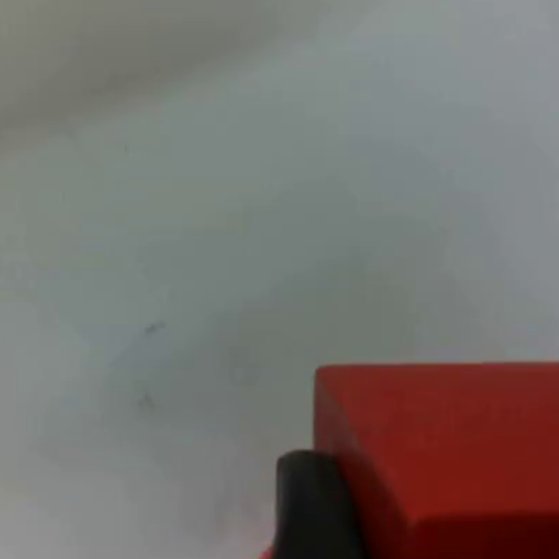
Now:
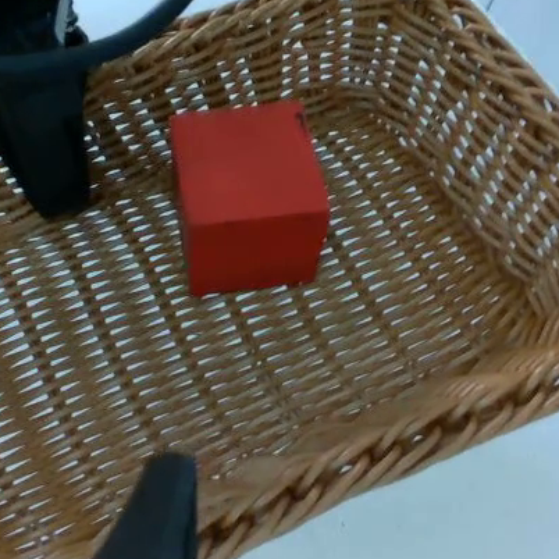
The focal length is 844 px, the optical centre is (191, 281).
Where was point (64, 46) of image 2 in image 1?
moved
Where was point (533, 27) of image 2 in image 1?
out of view
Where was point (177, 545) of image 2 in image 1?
on the gripper
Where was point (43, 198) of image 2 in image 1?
out of view
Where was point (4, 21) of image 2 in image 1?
out of view
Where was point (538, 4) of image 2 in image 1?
out of view
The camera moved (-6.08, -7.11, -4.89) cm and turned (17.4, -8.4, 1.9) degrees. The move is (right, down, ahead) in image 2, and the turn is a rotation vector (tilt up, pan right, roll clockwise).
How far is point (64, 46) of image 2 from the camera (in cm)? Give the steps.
Match in image 1: it moved, so can't triangulate
Depth by eye ≈ 29.1 cm
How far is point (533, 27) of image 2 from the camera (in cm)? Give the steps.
Match in image 1: out of view, so can't triangulate
Depth by eye ≈ 71.7 cm
